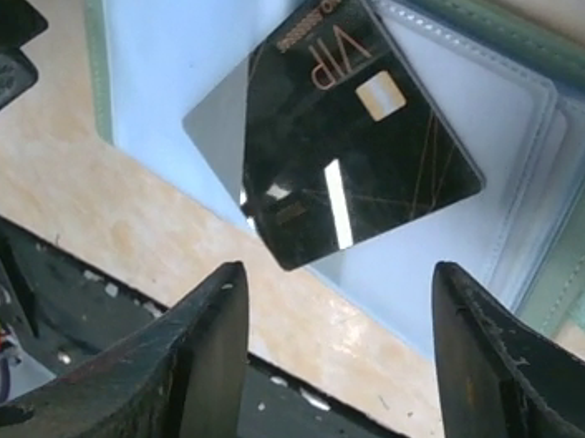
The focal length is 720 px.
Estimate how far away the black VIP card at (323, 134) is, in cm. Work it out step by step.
True span ≈ 5.4 cm
Opposite edges: (262, 45), (389, 230)
Span in pixels = √((389 - 262)² + (230 - 45)²) = 224 px
Distance = focal length × true span / span in pixels = 720 × 5.4 / 224 = 17.4 cm
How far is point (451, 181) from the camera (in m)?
0.159
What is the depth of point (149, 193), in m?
0.268
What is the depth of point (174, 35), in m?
0.189
